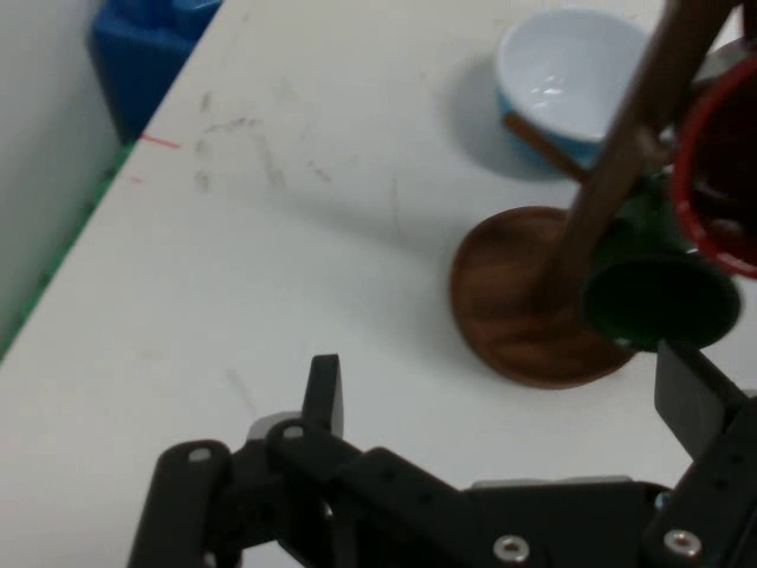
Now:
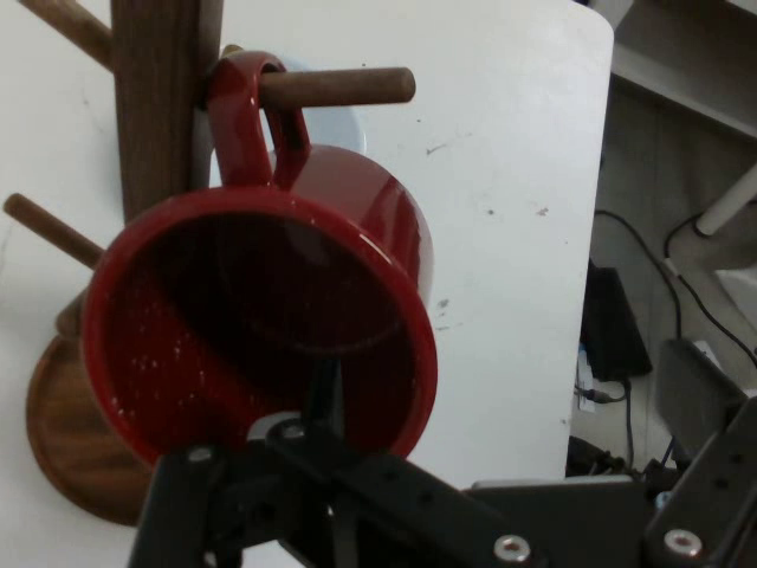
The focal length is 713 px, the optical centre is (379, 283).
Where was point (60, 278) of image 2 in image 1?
[438, 210]
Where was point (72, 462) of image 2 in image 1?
[492, 339]
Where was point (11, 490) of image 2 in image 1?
[445, 363]
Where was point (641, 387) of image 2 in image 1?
out of view
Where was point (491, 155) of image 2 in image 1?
out of view
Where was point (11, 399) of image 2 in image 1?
[428, 299]
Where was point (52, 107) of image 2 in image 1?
[398, 80]
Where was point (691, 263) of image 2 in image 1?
out of view
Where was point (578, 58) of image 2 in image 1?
out of view
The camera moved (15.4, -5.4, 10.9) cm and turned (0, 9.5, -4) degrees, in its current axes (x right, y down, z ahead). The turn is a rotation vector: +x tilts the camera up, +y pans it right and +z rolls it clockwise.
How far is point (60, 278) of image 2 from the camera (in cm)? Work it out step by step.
Same point in image 1: (438, 210)
Lens distortion: small
Without the rotation = (438, 210) rotated by (0, -9.5, 4) degrees = (325, 210)
Parallax in x = 325 - 60 = 265 px
Pixels from centre = 325 - 379 = -54 px
Depth = (focal length · move right - pixels from centre · move ahead) / parallax = (713 · 15.4 - (-54) · 10.9) / 265 = (10980.2 - (-588.6)) / 265 = 11568.8 / 265 = 43.7 cm
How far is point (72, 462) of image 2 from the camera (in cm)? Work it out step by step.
Same point in image 1: (492, 339)
Lens distortion: small
Without the rotation = (492, 339) rotated by (0, -9.5, 4) degrees = (369, 342)
Parallax in x = 369 - 72 = 297 px
Pixels from centre = 369 - 379 = -10 px
Depth = (focal length · move right - pixels from centre · move ahead) / parallax = (713 · 15.4 - (-10) · 10.9) / 297 = (10980.2 - (-109)) / 297 = 11089.2 / 297 = 37.3 cm
